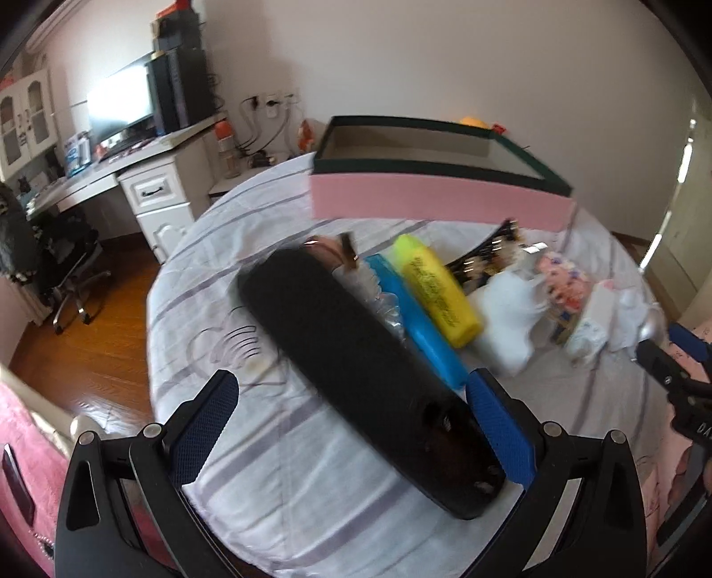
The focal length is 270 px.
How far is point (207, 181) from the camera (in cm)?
96.1
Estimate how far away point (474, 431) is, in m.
0.089
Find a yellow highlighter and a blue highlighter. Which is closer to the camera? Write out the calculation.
Yellow highlighter: pixel (418, 266), depth ≈ 16.5 cm
Blue highlighter: pixel (448, 368), depth ≈ 12.1 cm
Compare the depths: 12.1 < 16.5
Closer: blue highlighter
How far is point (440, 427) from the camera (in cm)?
9.1
